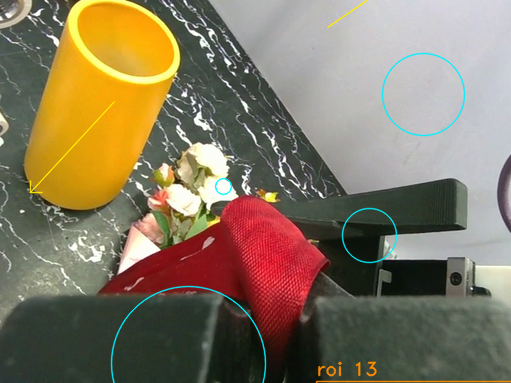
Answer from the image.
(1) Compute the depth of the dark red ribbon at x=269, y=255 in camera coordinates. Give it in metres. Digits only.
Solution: 0.082
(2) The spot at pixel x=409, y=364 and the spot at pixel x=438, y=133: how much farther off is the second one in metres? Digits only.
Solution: 0.606
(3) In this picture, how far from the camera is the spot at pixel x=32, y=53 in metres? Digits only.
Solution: 0.531
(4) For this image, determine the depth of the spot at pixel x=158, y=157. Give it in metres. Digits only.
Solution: 0.583
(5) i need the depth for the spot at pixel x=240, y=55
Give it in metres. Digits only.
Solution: 0.797
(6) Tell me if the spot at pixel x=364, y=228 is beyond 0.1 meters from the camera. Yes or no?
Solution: yes
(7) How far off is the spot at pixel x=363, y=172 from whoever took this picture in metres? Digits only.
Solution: 0.778
